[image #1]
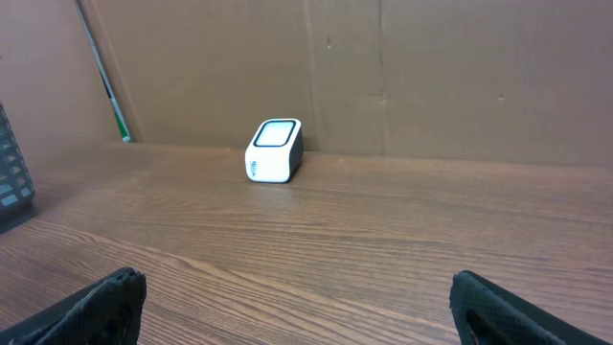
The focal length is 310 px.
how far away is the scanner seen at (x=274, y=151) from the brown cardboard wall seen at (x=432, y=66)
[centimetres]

approximately 31.1 cm

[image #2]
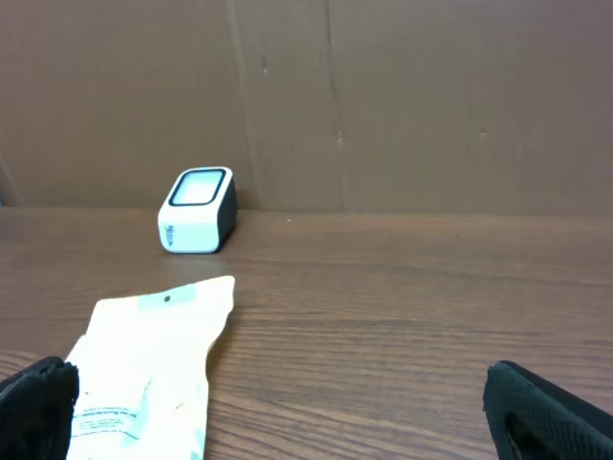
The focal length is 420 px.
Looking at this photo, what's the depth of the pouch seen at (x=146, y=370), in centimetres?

approximately 33.4 cm

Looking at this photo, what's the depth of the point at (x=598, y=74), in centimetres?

approximately 48.6 cm

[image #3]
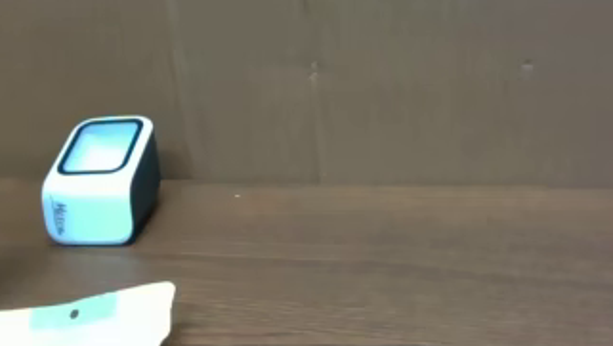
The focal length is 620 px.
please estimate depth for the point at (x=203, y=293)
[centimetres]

approximately 47.4 cm

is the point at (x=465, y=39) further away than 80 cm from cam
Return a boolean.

false

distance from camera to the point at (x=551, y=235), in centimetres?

approximately 51.9 cm

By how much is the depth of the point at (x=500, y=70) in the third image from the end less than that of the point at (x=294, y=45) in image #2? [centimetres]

8.2 cm

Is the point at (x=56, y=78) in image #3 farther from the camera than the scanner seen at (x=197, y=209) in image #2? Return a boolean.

true

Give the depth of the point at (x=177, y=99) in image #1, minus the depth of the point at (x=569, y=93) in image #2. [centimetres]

36.1 cm

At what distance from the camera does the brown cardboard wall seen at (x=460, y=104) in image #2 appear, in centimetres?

approximately 54.2 cm

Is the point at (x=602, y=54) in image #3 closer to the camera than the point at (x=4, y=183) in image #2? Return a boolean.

true

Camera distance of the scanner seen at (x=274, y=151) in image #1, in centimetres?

approximately 56.5 cm

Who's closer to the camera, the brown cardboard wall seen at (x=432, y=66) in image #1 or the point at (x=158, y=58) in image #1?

the brown cardboard wall seen at (x=432, y=66) in image #1

